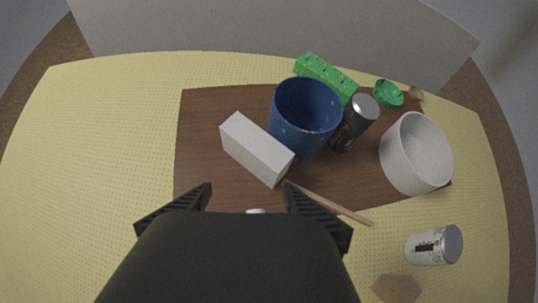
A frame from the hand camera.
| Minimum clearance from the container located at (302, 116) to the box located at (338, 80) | 89 millimetres |
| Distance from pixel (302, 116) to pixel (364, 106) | 158 millimetres |
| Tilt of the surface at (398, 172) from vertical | 0 degrees |
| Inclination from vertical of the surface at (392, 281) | 0 degrees |
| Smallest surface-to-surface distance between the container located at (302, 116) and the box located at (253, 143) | 16 millimetres |
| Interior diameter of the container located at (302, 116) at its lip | 111 millimetres |
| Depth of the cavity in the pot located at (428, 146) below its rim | 74 millimetres |
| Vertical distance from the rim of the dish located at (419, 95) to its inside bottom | 17 millimetres |
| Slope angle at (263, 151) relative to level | 0 degrees |
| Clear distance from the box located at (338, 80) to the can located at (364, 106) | 73 millimetres |
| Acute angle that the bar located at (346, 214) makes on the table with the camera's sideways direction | 27 degrees |
